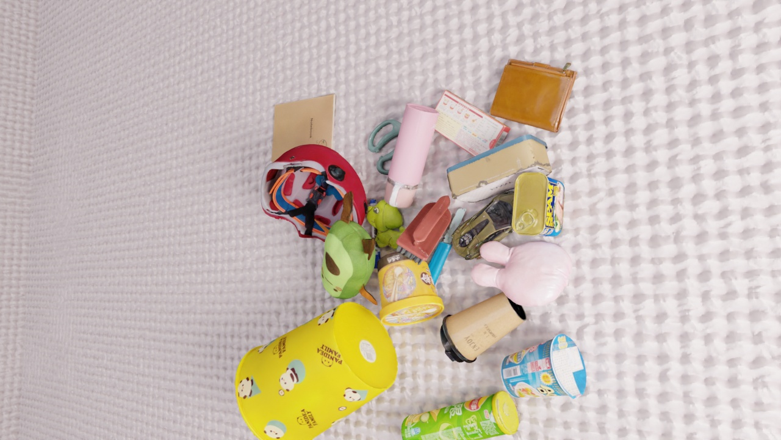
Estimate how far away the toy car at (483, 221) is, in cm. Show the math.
Edges: (452, 246), (514, 195)
Actual size parallel to the image plane ≈ 14.3 cm
Apparent size = √((514 - 452)² + (246 - 195)²) = 80 px
Focal length ≈ 560 px
Depth = focal length × actual size / apparent size = 560 × 14.3 / 80 = 100.1 cm
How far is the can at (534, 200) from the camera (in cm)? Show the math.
Edges: (536, 172), (536, 235)
Actual size parallel to the image plane ≈ 10.4 cm
Apparent size = 235 - 172 = 63 px
Depth = focal length × actual size / apparent size = 560 × 10.4 / 63 = 92.4 cm
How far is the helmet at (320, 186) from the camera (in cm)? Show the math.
Edges: (261, 194), (366, 195)
Actual size parallel to the image plane ≈ 22.3 cm
Apparent size = √((366 - 261)² + (195 - 194)²) = 105 px
Depth = focal length × actual size / apparent size = 560 × 22.3 / 105 = 118.9 cm
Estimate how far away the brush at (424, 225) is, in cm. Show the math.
Edges: (446, 195), (410, 259)
Actual size parallel to the image plane ≈ 13.3 cm
Apparent size = √((446 - 410)² + (259 - 195)²) = 73 px
Depth = focal length × actual size / apparent size = 560 × 13.3 / 73 = 102.0 cm
